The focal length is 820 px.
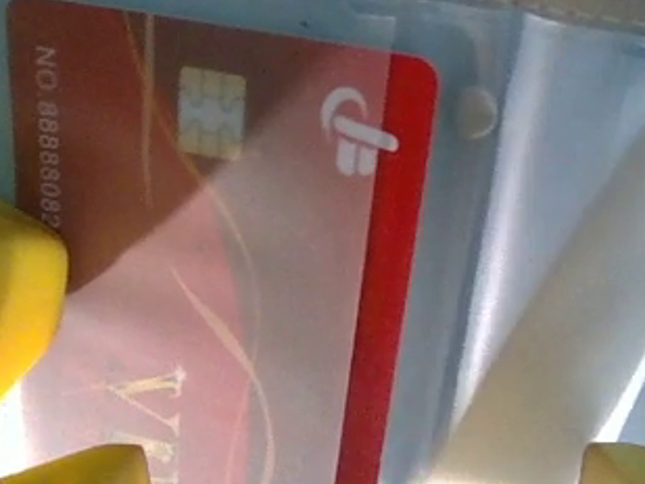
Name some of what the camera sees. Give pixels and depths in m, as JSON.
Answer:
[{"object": "red credit card", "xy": [203, 236], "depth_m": 0.108}]

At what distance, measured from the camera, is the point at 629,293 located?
0.100 m

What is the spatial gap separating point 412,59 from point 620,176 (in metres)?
0.028

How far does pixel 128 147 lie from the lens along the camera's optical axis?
4.13 inches

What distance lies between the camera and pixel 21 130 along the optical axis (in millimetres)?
108

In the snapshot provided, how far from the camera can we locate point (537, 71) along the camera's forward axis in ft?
0.303

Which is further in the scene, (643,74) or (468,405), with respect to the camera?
(468,405)

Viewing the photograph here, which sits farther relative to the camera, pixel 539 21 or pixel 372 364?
pixel 372 364

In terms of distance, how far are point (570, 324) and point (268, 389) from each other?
0.042m

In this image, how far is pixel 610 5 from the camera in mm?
89

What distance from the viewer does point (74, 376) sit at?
0.400ft

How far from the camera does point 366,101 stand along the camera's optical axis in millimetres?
96

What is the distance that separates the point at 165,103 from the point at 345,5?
2.6cm

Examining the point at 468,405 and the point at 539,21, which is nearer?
the point at 539,21

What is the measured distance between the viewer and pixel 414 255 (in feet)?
0.339

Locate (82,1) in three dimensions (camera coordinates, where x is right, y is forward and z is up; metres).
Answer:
(-0.030, 0.100, 0.030)

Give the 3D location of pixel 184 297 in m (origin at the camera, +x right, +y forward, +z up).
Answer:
(-0.019, 0.112, -0.007)

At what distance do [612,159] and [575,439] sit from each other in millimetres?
38
